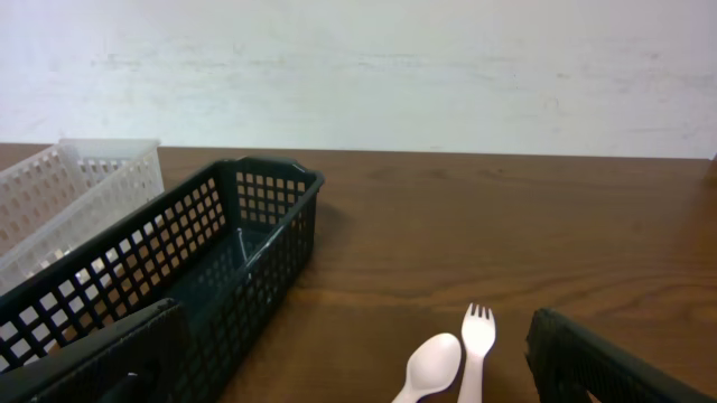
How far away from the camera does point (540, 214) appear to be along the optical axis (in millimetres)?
450

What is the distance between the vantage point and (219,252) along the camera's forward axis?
1.252 feet

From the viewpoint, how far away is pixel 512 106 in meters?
0.567

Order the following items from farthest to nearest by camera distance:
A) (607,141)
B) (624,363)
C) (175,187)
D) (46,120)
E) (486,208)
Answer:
(46,120), (607,141), (486,208), (175,187), (624,363)

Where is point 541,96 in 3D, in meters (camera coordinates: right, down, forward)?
(0.287, -0.159, 0.557)

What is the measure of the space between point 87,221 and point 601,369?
0.387 meters

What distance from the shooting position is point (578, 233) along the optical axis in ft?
1.364

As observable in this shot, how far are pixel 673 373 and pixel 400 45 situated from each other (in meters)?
0.473

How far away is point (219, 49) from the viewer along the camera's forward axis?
1.798ft

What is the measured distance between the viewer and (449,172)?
1.795 ft

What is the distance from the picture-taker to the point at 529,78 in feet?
1.786

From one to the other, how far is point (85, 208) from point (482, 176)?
0.483m

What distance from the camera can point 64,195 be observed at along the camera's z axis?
39.4 centimetres

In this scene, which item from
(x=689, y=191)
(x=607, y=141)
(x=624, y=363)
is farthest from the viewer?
(x=607, y=141)

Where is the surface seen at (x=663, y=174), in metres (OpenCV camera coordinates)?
(0.469, -0.039, 0.547)

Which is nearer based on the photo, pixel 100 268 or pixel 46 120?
pixel 100 268

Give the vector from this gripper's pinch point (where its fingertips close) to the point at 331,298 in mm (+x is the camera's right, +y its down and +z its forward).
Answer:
(-22, 55, 237)

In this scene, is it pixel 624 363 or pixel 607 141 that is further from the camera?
pixel 607 141

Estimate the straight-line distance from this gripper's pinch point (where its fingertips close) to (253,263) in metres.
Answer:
0.165

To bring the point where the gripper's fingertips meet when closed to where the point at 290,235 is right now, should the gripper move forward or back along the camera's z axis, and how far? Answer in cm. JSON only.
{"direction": "forward", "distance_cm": 20.8}

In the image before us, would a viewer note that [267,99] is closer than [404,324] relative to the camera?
No

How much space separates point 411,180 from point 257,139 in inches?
10.89

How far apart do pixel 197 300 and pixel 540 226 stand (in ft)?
1.247

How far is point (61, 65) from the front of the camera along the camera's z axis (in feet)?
1.905

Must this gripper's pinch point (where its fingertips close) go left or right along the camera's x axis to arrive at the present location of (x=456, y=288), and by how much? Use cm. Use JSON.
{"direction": "right", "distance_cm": 9.6}

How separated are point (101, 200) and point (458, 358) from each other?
346mm

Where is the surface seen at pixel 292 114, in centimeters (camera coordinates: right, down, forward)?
(-10.1, -13.9, 59.3)
